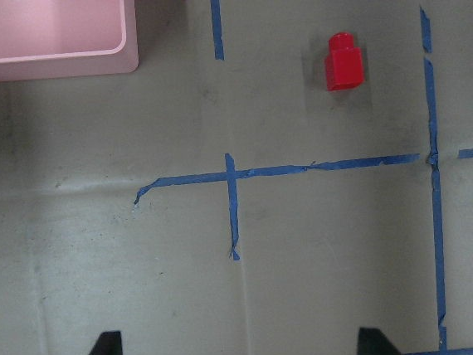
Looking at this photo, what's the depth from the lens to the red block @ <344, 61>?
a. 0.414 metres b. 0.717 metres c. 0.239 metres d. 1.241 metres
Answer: a.
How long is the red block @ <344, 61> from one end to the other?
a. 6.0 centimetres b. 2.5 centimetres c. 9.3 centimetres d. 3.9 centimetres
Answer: a.
